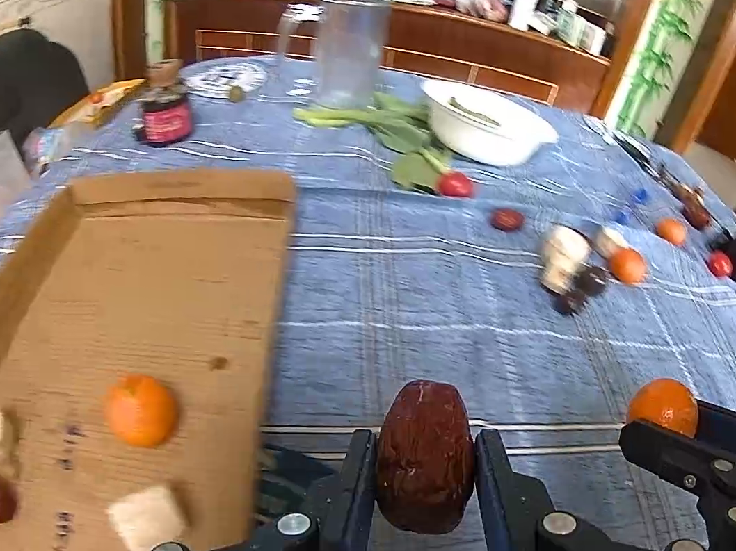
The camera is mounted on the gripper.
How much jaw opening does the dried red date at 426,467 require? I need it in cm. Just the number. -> 2.6
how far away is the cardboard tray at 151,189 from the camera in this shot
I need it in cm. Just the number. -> 26.5
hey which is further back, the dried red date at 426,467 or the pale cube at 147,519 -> pale cube
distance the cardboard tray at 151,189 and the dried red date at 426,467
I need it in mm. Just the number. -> 302
